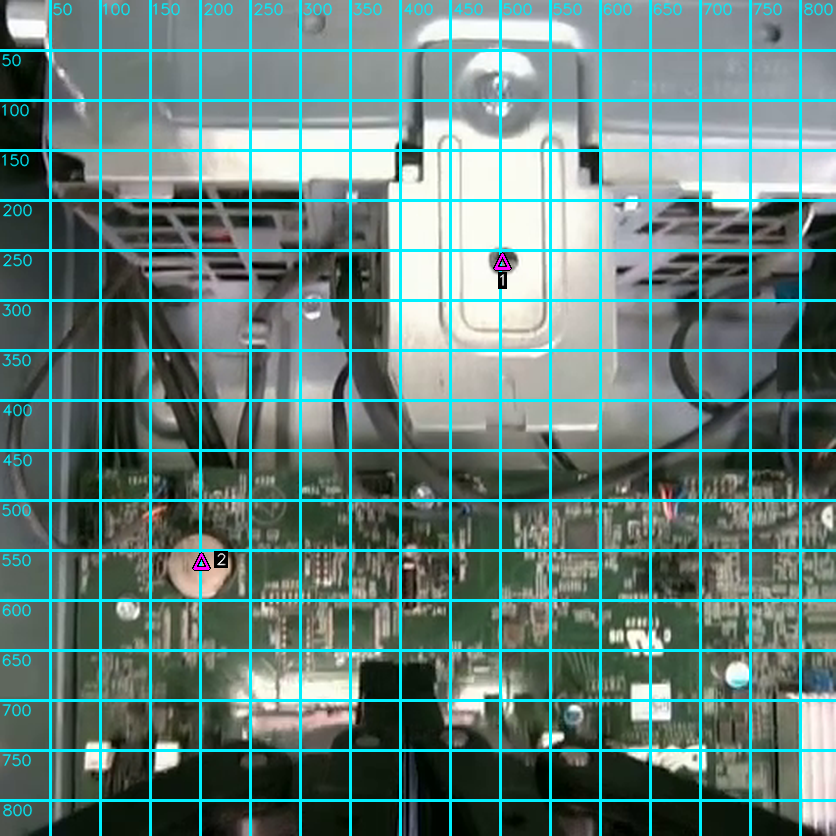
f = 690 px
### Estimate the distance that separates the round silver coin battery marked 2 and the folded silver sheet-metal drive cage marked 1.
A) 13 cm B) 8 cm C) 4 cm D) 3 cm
A) 13 cm

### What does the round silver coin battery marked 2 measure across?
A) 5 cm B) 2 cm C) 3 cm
B) 2 cm

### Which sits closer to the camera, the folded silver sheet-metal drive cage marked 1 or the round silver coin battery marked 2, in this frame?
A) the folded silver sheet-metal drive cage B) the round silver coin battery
A) the folded silver sheet-metal drive cage

